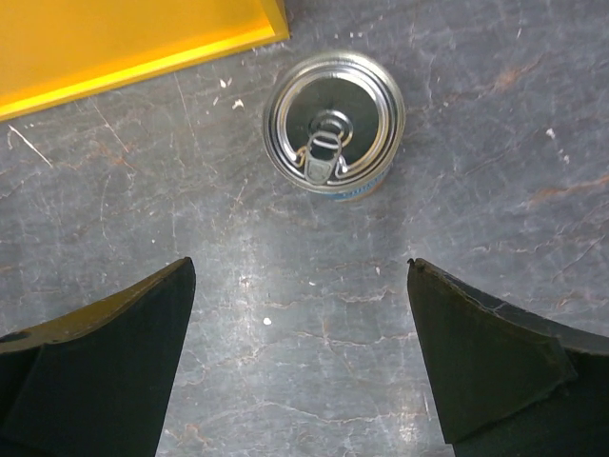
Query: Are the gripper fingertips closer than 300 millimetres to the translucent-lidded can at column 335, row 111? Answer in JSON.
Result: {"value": true}
